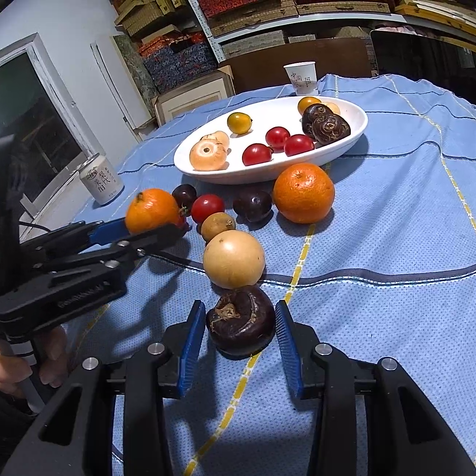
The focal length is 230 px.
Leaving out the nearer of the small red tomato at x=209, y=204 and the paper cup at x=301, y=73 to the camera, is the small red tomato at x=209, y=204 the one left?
No.
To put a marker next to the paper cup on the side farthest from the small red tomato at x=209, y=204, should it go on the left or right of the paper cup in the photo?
Right.
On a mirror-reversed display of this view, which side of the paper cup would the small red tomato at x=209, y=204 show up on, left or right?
Right.
